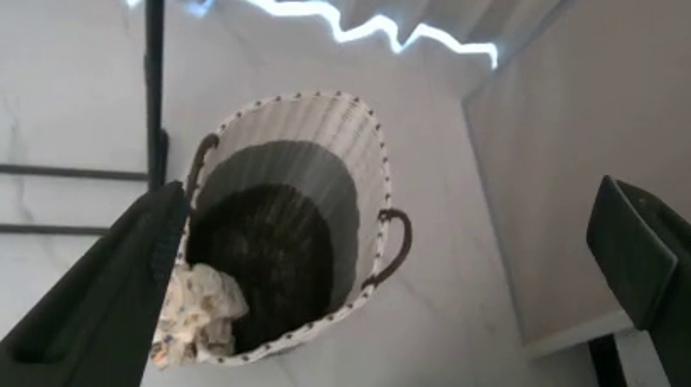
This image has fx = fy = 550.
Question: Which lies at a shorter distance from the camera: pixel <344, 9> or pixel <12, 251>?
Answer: pixel <12, 251>

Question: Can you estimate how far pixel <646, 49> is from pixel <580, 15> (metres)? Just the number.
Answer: 0.24

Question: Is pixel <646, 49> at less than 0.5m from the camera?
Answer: no

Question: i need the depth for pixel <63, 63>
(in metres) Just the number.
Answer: 1.36

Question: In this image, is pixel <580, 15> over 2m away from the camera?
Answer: no

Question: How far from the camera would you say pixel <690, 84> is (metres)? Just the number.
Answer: 1.09

